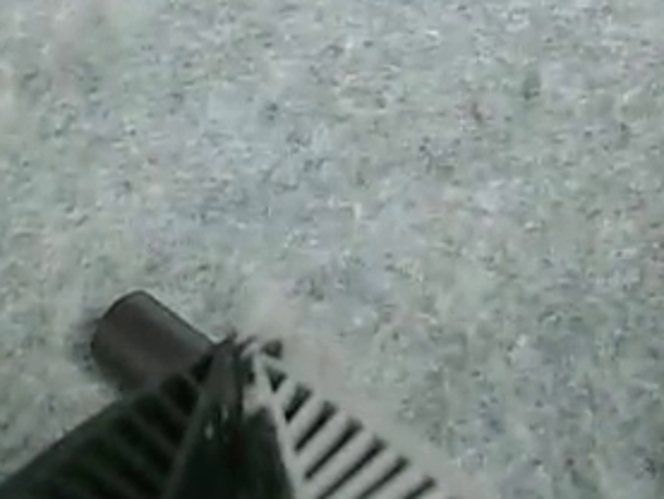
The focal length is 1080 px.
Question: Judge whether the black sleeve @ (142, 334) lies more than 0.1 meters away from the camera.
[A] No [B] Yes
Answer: B

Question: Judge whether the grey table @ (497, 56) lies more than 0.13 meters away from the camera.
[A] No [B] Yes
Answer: B

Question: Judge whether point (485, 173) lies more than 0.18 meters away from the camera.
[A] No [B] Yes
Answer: B

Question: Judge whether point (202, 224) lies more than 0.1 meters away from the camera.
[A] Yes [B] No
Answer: A

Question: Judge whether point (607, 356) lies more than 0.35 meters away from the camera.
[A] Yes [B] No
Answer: B

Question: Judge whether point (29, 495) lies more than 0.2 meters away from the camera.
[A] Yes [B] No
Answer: B

